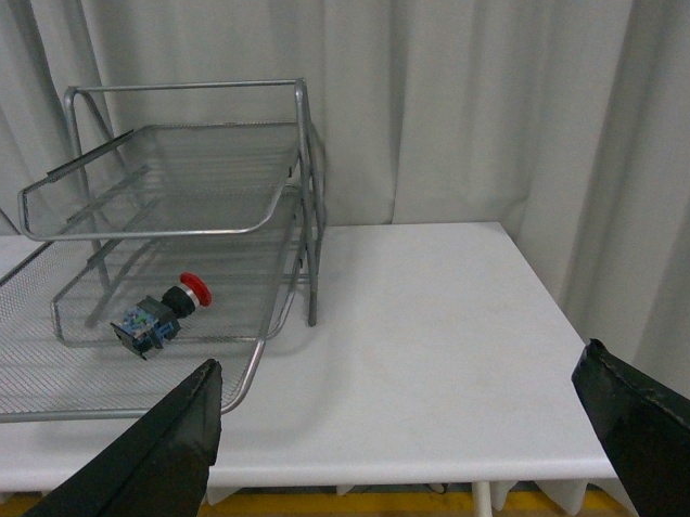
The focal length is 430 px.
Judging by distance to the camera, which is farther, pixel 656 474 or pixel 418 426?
pixel 418 426

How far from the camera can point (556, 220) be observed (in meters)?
0.655

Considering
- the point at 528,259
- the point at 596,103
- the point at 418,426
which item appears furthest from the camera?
the point at 528,259

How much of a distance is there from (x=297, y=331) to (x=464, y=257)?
0.935ft

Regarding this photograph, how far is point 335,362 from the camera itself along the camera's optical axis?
0.468 metres

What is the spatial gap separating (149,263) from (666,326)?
0.849 meters

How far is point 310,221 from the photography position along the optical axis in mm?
537

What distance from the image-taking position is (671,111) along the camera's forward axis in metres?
0.597

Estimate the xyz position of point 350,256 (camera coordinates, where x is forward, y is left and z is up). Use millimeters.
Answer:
(656, -9, 3)

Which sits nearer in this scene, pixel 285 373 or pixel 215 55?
pixel 285 373

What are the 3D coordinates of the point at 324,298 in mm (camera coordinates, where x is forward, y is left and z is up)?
(568, 26, -53)

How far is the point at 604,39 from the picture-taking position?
21.32 inches

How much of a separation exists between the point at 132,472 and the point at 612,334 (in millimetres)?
851

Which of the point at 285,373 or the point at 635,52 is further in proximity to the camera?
the point at 635,52

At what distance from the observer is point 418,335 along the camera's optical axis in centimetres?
50.3

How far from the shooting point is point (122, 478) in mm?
64

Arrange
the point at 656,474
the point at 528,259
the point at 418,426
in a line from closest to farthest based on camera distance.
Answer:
the point at 656,474
the point at 418,426
the point at 528,259

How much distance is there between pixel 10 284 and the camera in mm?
411

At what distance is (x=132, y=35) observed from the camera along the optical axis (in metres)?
0.584

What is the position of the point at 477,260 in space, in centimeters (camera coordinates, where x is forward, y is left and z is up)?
(64.1, -19.7, -0.3)

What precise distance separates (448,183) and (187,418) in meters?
0.668

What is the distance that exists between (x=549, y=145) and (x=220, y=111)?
48.1cm

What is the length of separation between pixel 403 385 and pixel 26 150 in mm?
659
